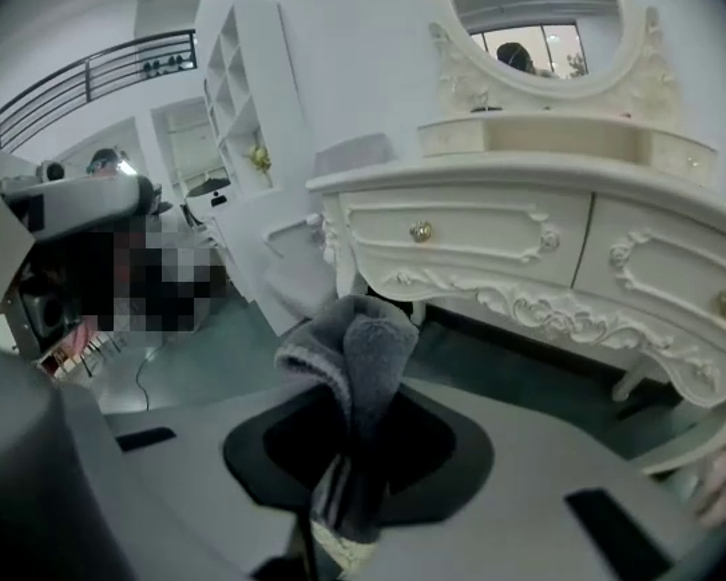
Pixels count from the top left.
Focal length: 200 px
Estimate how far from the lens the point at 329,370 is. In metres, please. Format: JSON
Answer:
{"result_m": 0.088}
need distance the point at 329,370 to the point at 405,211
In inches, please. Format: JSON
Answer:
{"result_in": 9.9}
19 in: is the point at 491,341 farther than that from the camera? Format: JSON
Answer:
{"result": true}
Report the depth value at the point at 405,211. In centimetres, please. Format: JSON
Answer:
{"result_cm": 27.4}
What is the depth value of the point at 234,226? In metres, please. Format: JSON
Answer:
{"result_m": 0.792}
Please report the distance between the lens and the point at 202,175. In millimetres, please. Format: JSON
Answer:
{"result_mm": 3339}
